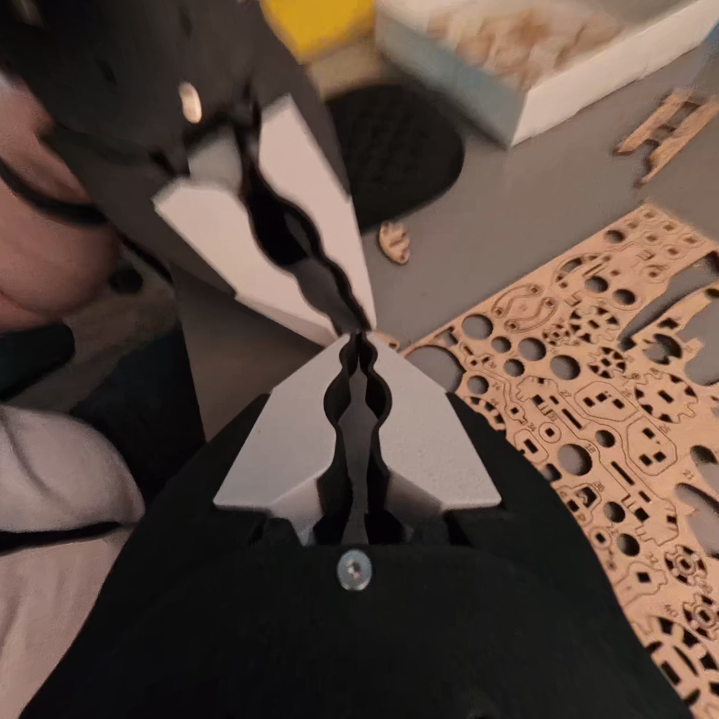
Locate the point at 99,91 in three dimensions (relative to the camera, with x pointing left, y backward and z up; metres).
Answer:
(0.081, -0.094, 0.083)

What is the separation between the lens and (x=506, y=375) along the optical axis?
0.485 ft

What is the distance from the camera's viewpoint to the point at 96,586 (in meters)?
0.199

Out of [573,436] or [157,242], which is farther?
[573,436]

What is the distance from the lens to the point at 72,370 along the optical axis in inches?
42.74

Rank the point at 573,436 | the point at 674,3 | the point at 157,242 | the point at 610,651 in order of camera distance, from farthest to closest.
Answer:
the point at 674,3 → the point at 573,436 → the point at 157,242 → the point at 610,651

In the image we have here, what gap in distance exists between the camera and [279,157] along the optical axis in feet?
0.399

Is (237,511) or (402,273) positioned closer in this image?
(237,511)

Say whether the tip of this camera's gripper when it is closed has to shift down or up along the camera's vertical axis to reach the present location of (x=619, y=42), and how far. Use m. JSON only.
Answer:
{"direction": "up", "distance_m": 0.180}

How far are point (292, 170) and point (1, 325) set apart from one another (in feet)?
1.047

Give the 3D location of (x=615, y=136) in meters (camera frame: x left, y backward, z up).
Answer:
(-0.169, -0.199, 0.148)

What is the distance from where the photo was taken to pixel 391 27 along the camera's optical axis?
9.75 inches

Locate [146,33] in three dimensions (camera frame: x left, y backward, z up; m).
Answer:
(0.067, -0.095, 0.103)

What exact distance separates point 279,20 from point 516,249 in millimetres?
287

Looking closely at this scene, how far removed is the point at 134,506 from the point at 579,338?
344 mm

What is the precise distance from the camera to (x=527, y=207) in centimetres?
18.8

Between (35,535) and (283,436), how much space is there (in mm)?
217

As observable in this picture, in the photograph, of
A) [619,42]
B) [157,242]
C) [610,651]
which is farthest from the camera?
[619,42]

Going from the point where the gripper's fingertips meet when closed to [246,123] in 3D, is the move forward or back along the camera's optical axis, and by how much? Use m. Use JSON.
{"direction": "back", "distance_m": 0.037}

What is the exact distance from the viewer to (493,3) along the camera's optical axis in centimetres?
27.8

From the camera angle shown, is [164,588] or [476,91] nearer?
[164,588]

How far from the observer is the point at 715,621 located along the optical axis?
0.340ft

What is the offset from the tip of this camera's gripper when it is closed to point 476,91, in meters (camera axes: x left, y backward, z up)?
(-0.082, -0.054, 0.170)

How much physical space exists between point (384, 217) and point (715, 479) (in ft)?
0.669

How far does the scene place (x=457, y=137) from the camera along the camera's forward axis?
199 millimetres

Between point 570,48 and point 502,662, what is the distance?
37.8 centimetres

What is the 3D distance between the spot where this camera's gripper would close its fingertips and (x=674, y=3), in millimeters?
344
